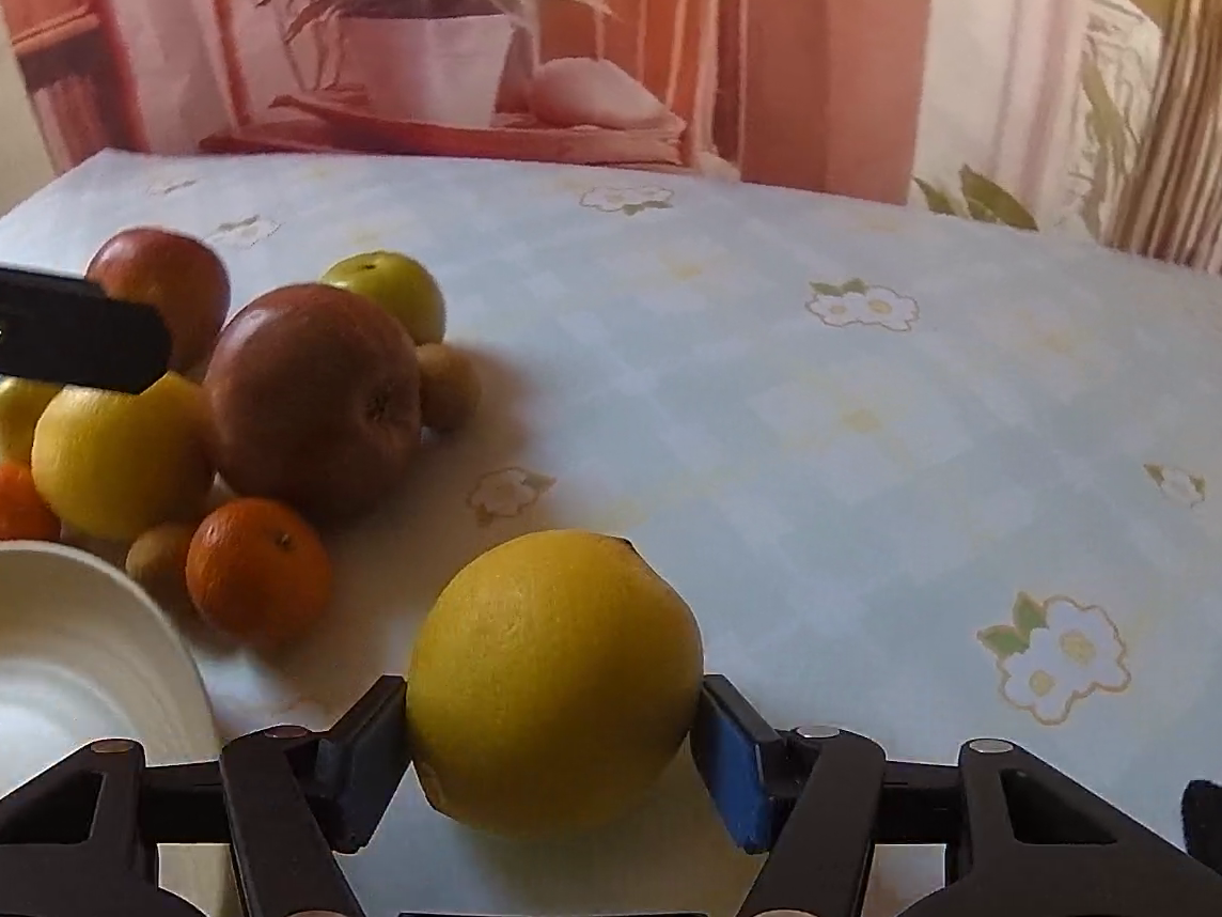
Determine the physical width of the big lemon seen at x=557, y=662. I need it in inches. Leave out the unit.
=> 1.9
